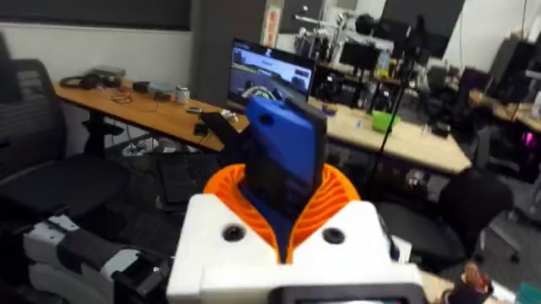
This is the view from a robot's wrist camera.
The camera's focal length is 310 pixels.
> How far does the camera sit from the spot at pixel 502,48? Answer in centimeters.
Roughly 582.2 cm from the viewpoint.
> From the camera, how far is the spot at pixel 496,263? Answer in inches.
Approximately 99.1 in.
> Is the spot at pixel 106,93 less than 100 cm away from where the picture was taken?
No
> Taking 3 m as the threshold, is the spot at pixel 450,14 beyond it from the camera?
Yes
